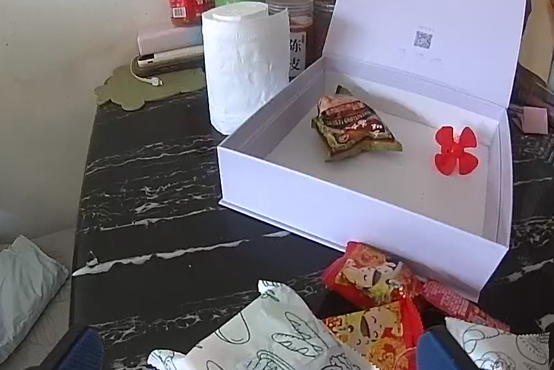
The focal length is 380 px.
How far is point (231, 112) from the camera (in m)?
0.38
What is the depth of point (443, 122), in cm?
39.1
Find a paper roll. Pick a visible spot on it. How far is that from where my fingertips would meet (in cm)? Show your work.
Where the fingertips would meet: pixel (260, 312), depth ≈ 13.1 cm
Paper roll: pixel (247, 42), depth ≈ 32.4 cm
Ahead = object depth - fingertip depth = 32.4 - 13.1 = 19.3 cm
Right of the fingertips ≈ -1.2 cm
Down from the fingertips ≈ -19.2 cm
Distance = sqrt(ahead^2 + right^2 + down^2) = sqrt(19.3^2 + (-1.2)^2 + (-19.2)^2) = 27.3 cm
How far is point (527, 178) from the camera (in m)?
0.34
